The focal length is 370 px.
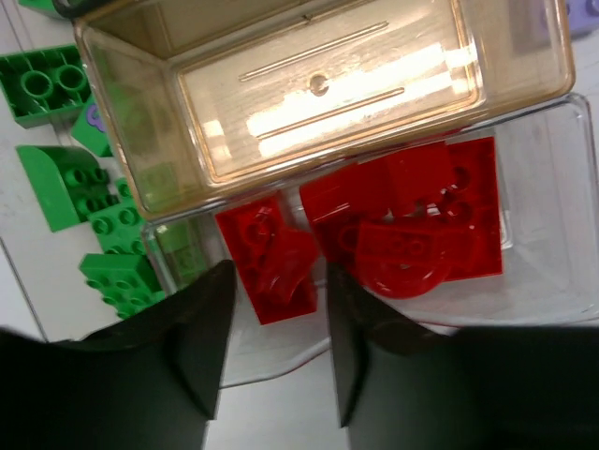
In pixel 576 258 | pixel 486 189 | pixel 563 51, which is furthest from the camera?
pixel 486 189

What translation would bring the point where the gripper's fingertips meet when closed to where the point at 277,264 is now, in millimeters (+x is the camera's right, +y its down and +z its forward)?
(-2, 1, 28)

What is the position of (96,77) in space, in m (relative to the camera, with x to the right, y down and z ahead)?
(-0.077, -0.059, 0.142)

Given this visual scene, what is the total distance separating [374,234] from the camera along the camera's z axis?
15.4cm

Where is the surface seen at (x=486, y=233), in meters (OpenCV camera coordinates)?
(0.087, 0.002, 0.163)

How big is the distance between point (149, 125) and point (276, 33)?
3.11 inches

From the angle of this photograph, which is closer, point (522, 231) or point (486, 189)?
point (486, 189)

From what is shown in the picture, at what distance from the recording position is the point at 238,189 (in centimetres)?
14.3

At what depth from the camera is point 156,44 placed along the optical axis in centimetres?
17.5

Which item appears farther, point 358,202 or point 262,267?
point 262,267

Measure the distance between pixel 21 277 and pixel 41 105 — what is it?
124 millimetres

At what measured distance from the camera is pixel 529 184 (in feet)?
0.593

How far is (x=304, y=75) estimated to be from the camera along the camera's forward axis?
0.188 meters

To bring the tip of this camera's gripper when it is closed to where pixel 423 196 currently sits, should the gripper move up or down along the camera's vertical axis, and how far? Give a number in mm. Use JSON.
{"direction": "up", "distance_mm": 29}

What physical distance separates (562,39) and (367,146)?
0.069m

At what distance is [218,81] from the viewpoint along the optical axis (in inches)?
7.71

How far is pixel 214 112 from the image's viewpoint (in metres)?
0.200

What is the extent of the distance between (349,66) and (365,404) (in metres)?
0.161

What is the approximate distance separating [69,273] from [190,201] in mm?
124

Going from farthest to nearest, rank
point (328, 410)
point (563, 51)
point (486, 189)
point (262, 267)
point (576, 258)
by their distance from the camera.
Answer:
point (328, 410) → point (262, 267) → point (486, 189) → point (576, 258) → point (563, 51)

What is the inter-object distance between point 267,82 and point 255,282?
0.104 m

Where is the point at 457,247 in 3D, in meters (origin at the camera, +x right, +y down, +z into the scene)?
(0.071, 0.008, 0.158)

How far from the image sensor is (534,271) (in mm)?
191

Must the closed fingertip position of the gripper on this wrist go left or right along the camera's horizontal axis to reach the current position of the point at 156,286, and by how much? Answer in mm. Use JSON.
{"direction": "left", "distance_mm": 67}

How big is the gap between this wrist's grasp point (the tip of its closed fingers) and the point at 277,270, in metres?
0.027

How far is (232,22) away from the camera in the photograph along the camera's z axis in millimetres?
177
